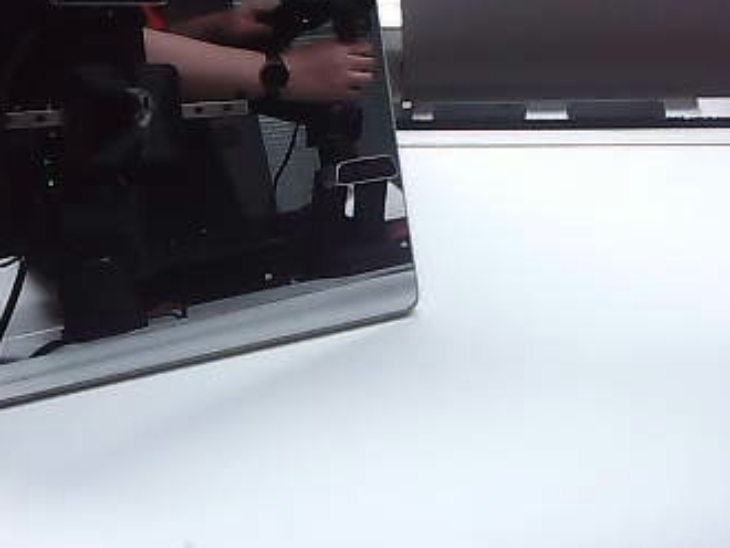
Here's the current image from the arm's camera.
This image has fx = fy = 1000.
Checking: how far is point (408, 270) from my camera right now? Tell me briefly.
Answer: Depth: 35.7 centimetres.
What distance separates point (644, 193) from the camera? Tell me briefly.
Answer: Estimated at 42.9 centimetres.
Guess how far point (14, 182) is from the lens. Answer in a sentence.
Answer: The camera is 31.8 centimetres from point (14, 182).
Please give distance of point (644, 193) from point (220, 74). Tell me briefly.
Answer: Close to 19.9 centimetres.
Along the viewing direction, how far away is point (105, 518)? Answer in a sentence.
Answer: I'd say 29.2 centimetres.
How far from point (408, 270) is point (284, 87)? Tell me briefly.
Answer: About 7.9 centimetres.
